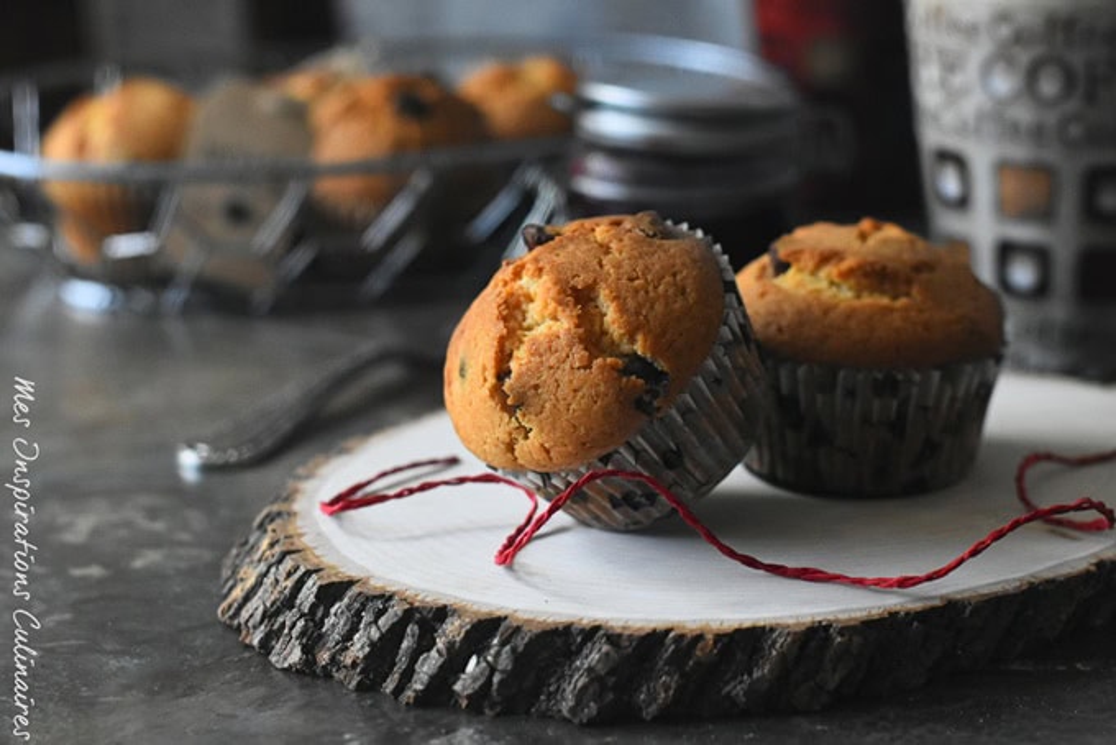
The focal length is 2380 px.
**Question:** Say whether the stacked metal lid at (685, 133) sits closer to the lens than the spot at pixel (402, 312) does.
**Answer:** Yes.

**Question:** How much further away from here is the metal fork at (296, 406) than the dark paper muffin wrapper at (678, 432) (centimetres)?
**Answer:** 17.9 cm.

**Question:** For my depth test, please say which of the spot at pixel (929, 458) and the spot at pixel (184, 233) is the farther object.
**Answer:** The spot at pixel (184, 233).

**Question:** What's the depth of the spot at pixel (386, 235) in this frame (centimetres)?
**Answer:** 82.4 cm.

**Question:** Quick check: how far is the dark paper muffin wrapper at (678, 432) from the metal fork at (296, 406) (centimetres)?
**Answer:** 20.7 cm.

